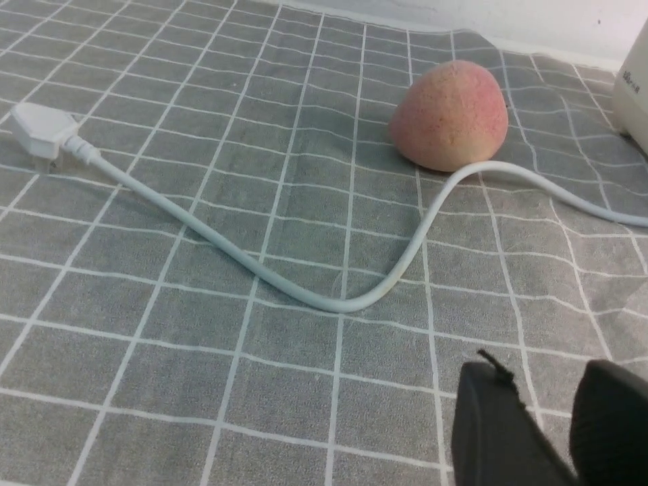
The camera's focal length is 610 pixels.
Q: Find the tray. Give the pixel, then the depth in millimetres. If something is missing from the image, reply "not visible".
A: not visible
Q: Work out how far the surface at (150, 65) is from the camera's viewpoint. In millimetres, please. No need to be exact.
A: 479 mm
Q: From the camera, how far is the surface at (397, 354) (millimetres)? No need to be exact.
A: 293 mm
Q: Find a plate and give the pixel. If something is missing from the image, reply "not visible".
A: not visible
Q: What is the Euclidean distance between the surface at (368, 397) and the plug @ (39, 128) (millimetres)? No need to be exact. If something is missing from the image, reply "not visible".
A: 231 mm
